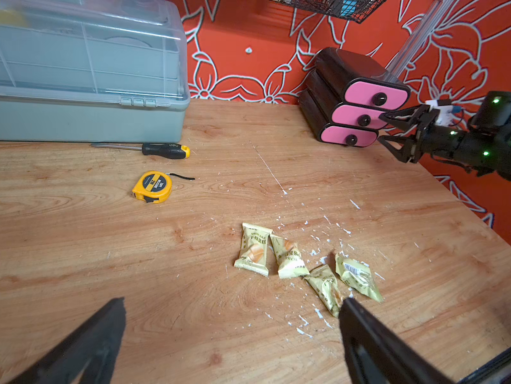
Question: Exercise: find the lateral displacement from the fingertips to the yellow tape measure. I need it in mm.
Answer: left: 132 millimetres

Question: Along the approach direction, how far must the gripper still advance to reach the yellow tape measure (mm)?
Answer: 281 millimetres

